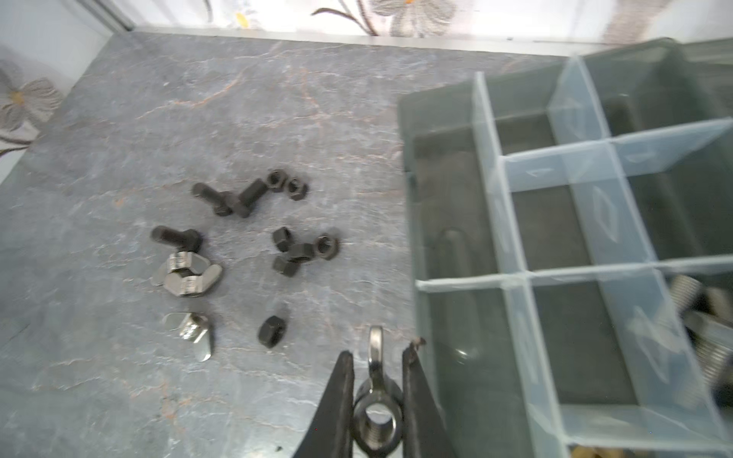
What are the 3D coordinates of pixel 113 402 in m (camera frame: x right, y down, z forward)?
(-0.250, 0.163, 0.246)

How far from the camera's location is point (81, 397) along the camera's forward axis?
256 millimetres

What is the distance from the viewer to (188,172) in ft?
1.06

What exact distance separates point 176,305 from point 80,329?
124mm

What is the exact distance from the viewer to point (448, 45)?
307mm

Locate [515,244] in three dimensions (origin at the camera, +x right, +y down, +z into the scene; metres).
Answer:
(0.082, 0.014, 0.152)

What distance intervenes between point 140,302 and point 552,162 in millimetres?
404

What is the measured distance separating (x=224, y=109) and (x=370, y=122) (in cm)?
21.0

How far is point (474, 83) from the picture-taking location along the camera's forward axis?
0.684 feet

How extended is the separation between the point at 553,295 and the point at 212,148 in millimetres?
386

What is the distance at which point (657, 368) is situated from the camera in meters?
0.14

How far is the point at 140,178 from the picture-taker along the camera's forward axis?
0.34 metres

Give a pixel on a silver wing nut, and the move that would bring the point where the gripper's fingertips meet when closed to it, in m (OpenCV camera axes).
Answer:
(374, 412), offset (0.001, -0.004, -0.028)

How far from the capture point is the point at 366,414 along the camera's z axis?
66 mm

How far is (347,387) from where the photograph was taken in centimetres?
7.3

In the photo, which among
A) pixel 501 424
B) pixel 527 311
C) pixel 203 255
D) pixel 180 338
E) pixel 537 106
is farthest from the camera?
pixel 203 255

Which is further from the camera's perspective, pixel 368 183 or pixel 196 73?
pixel 196 73

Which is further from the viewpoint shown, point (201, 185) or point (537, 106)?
point (201, 185)
